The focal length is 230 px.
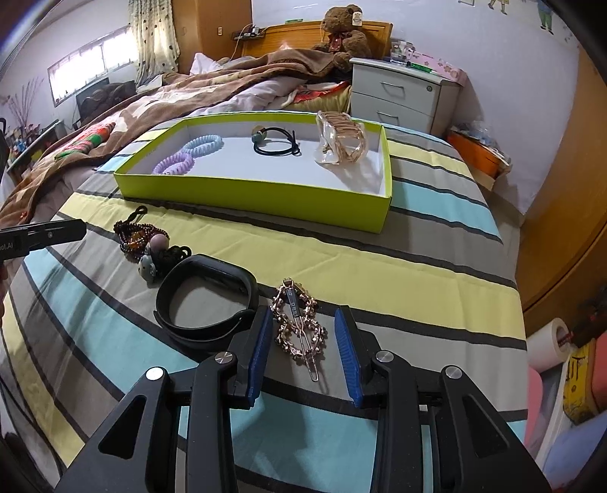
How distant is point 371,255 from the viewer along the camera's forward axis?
15.3cm

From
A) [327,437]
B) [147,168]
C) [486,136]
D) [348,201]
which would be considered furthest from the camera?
[486,136]

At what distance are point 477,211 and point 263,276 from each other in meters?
0.214

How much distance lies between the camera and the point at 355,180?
206mm

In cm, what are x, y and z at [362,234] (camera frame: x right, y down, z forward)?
(4.4, -1.5, 16.5)

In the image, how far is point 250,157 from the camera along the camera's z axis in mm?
235

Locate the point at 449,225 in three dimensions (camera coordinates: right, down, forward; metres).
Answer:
(0.127, -0.025, 0.171)

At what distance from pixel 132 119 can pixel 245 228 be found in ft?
3.356

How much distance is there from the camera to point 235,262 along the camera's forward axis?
0.151m

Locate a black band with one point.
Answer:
(207, 303)

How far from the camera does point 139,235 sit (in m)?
0.160

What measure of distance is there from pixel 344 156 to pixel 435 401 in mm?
186

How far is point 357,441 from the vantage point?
8.3cm

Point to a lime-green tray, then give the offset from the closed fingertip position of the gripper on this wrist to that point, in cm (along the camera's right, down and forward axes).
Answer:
(258,193), offset (-3.2, -8.0, 3.3)

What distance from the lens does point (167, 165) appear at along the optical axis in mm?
234

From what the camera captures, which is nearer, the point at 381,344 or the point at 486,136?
the point at 381,344

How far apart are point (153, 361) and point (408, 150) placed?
0.336 meters

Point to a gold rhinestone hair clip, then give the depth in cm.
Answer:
(300, 328), 12.1 cm

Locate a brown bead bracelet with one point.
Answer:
(135, 237)

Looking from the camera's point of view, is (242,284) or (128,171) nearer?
(242,284)

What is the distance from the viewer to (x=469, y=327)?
4.53 inches
